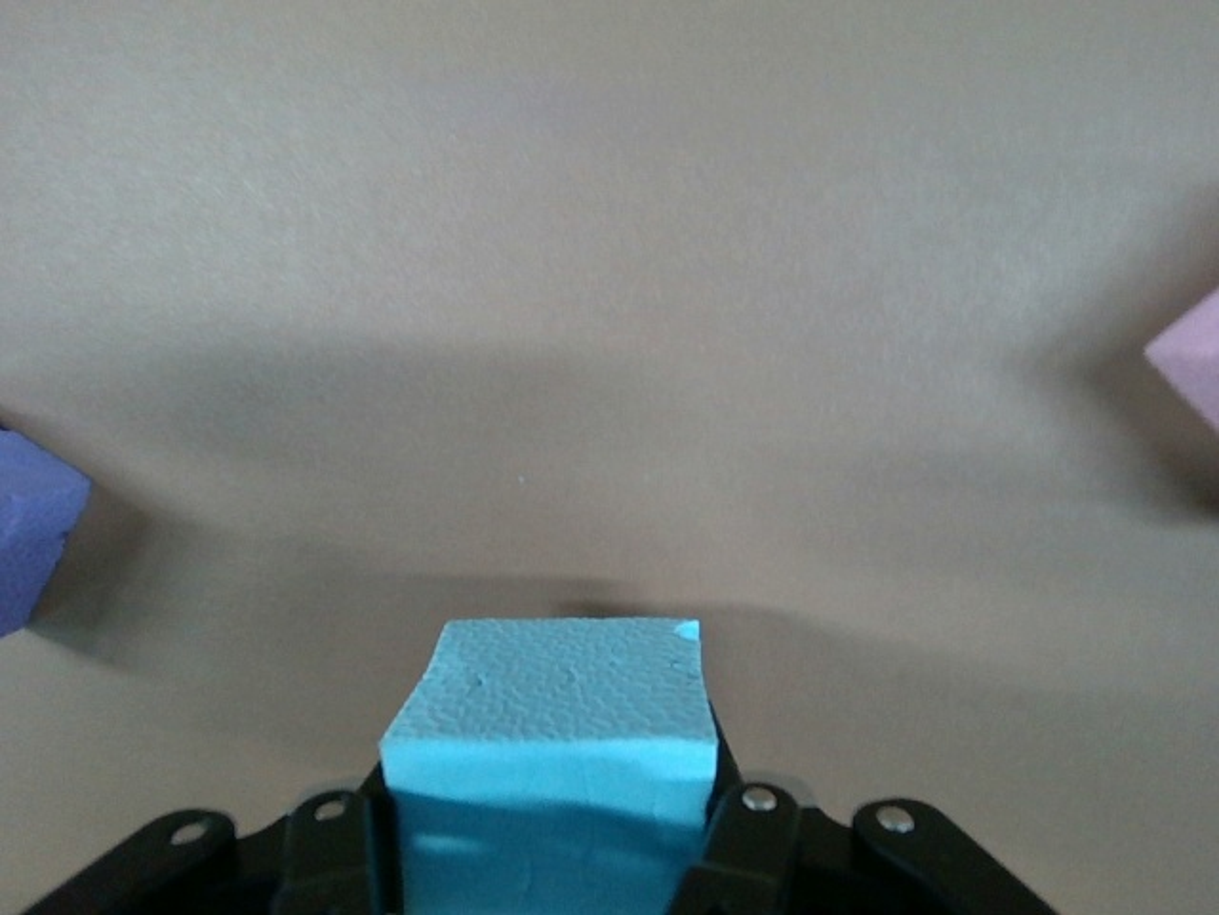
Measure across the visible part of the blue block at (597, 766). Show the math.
True size ~ 5.5 cm
Edges: (383, 766), (715, 766)
Apparent size = 715 - 383 = 332 px
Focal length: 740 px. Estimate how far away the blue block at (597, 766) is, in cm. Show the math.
Distance = focal length * true size / apparent size = 740 * 5.5 / 332 = 12.3 cm
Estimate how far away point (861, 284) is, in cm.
19.1
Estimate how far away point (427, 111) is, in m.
0.196
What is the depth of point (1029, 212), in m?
0.184
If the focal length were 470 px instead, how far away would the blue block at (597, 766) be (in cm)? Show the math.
Distance = focal length * true size / apparent size = 470 * 5.5 / 332 = 7.8 cm
